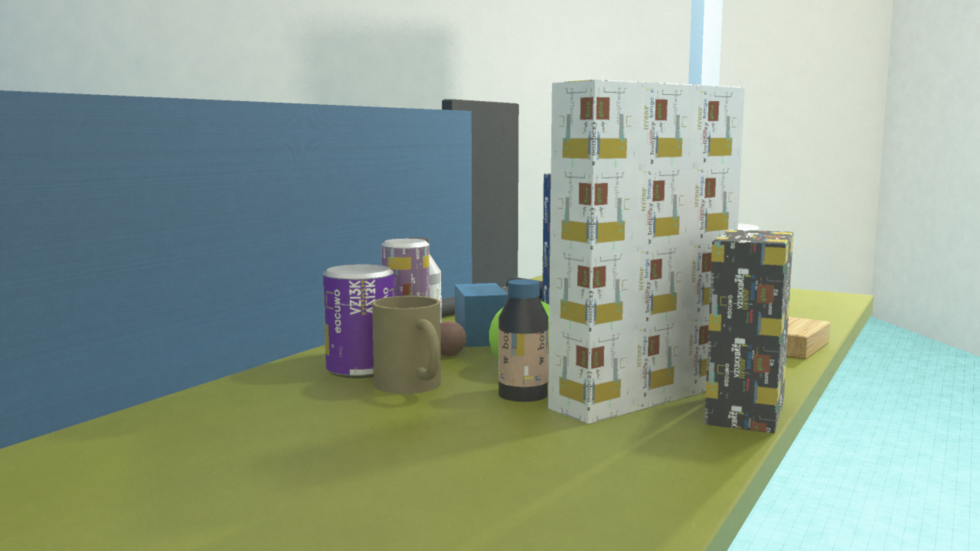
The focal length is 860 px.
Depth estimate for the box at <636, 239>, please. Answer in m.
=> 0.764 m
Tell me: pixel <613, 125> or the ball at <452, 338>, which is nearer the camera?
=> pixel <613, 125>
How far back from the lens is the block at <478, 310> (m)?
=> 1.027 m
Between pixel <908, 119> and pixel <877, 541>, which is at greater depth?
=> pixel <908, 119>
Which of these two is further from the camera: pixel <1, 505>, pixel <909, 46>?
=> pixel <909, 46>
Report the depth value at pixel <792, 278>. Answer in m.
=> 4.799 m
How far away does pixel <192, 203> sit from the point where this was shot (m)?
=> 1.102 m
